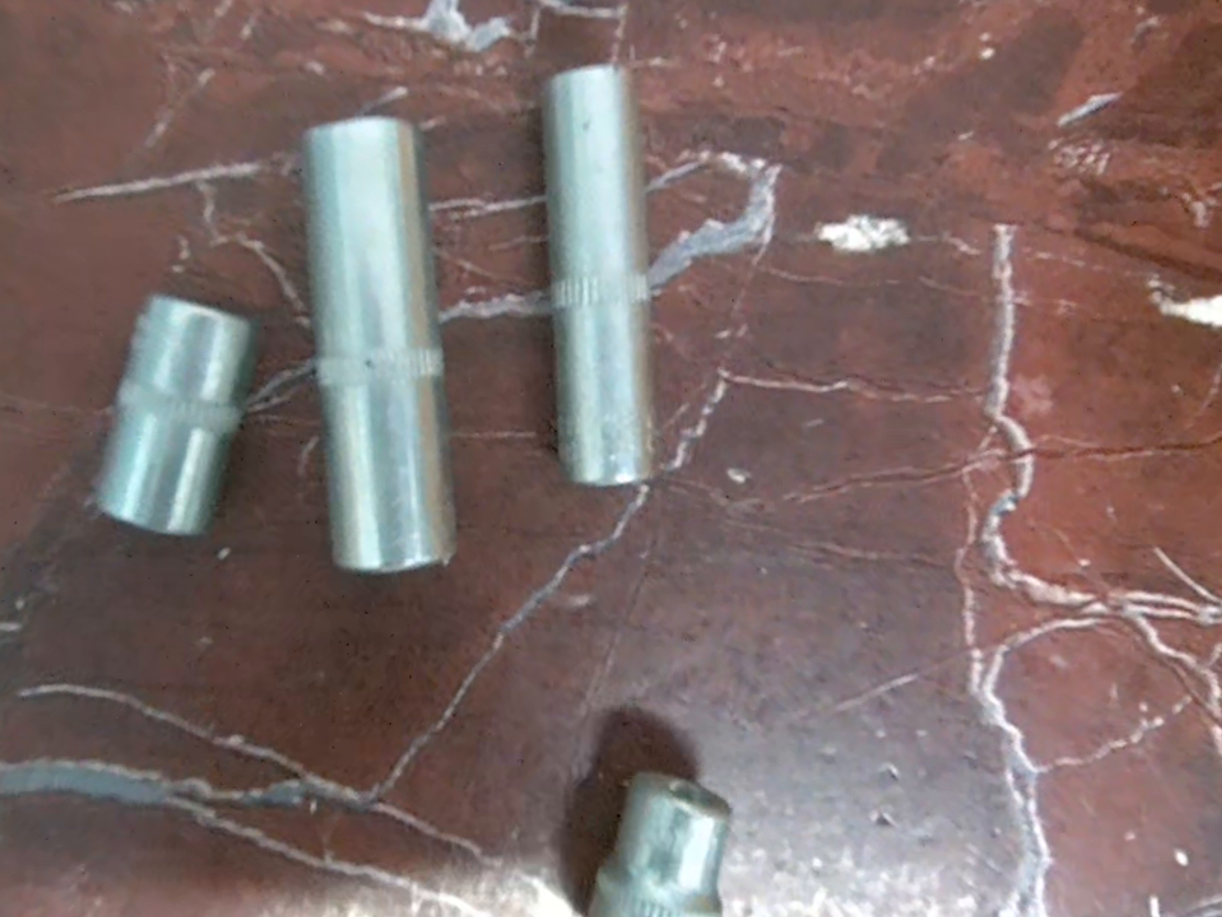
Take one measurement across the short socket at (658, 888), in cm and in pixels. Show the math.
Physical span ≈ 1.6 cm
Edges: (598, 875), (720, 902)
Span in the image = √((720 - 598)² + (902 - 875)²) = 125 px
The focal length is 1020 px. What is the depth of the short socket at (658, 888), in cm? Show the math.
Depth = focal length · physical span / span in the image = 1020 · 1.6 / 125 = 13.1 cm
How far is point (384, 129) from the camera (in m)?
0.11
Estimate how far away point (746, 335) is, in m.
0.13
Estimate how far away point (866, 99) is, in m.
0.13
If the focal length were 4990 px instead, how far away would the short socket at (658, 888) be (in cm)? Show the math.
Depth = focal length · physical span / span in the image = 4990 · 1.6 / 125 = 63.9 cm
